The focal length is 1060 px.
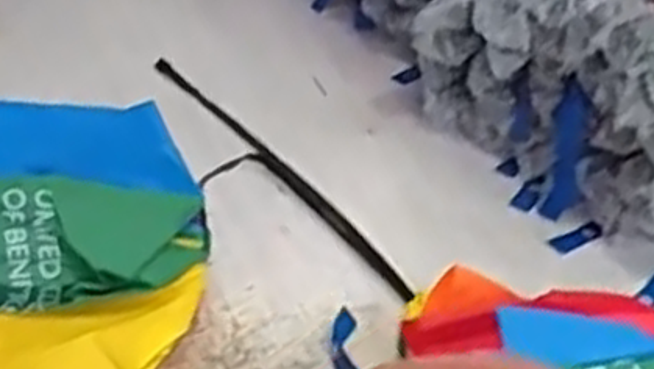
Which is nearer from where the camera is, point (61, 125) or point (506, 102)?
point (61, 125)

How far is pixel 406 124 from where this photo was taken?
44.71 inches

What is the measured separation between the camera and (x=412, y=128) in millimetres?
1131

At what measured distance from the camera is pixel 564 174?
1.037 meters

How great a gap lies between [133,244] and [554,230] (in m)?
0.428

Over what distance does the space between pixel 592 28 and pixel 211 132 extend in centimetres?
36.9

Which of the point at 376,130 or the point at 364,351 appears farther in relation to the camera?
the point at 376,130

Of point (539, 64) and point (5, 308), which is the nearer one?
point (5, 308)

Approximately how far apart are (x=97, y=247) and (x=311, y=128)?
365 millimetres

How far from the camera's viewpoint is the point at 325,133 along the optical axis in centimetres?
109.8

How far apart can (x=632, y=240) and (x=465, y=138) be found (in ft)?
0.702

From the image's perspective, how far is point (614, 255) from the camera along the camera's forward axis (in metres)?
0.987

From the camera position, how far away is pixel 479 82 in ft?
3.579

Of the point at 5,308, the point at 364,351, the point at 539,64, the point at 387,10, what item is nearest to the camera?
the point at 5,308

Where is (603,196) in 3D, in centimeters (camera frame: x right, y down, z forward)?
(25.1, 1.2, 99.6)

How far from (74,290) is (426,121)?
1.588 ft

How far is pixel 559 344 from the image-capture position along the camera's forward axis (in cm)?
68.7

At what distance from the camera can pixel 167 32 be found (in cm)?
130.3

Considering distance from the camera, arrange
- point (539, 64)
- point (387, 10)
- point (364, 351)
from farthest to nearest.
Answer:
1. point (387, 10)
2. point (539, 64)
3. point (364, 351)

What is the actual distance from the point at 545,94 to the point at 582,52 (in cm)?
7.4

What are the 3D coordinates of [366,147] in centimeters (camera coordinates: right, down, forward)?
(3.9, -3.7, 108.9)

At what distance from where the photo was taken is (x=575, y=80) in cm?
100.5

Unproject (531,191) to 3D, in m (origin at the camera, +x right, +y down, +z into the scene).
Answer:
(0.202, 0.008, 1.075)
